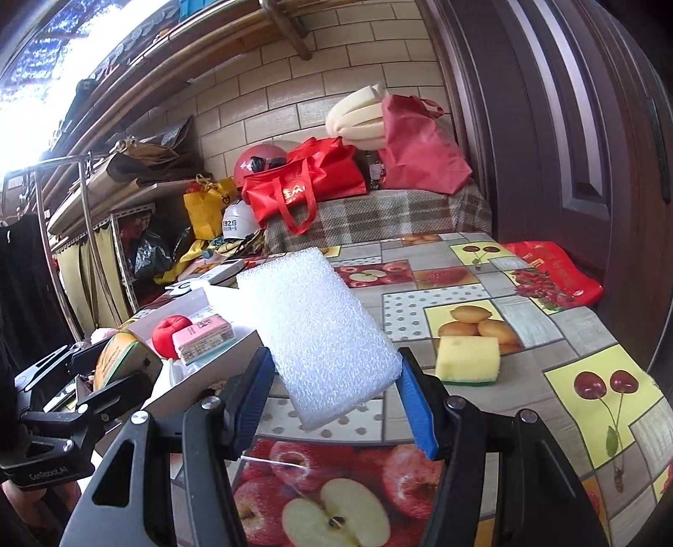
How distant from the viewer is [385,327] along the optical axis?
317mm

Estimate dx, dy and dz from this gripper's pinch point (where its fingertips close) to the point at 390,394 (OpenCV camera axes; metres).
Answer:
(0.050, 0.062, 0.085)

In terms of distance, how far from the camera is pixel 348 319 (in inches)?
4.64

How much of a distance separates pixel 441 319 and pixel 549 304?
16.2 cm

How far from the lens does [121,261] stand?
905 mm

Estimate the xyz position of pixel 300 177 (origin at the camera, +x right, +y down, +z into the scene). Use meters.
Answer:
(-0.103, -0.339, 0.763)

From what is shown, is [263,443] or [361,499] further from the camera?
[263,443]

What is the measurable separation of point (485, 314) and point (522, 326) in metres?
0.055

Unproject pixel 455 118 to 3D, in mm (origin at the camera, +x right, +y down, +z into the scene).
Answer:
(450, -612, 732)

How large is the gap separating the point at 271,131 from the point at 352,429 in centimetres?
122.5

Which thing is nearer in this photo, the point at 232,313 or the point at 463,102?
the point at 232,313

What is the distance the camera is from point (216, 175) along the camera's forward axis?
115.2 cm

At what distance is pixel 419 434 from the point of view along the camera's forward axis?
7.4 centimetres

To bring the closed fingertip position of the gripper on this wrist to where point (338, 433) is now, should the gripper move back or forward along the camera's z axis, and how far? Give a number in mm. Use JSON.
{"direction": "forward", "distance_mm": 54}

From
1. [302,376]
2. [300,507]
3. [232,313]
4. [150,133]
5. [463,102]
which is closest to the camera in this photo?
[302,376]

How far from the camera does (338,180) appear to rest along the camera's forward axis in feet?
2.490

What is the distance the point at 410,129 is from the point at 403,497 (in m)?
0.826

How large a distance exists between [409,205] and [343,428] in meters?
0.674

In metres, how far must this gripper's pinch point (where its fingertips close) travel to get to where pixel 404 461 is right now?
0.101

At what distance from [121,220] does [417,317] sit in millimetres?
1313

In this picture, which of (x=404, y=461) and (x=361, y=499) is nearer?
(x=361, y=499)

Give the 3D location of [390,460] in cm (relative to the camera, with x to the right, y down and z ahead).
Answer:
(4.1, 12.3, 14.9)

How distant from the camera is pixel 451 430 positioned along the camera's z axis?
0.064m

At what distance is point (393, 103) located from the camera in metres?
0.628

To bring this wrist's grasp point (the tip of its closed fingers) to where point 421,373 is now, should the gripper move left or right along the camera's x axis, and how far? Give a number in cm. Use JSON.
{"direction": "right", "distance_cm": 3.4}

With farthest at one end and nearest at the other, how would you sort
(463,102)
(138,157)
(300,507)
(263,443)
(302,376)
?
(138,157) → (463,102) → (263,443) → (300,507) → (302,376)

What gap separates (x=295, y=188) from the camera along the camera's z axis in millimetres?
770
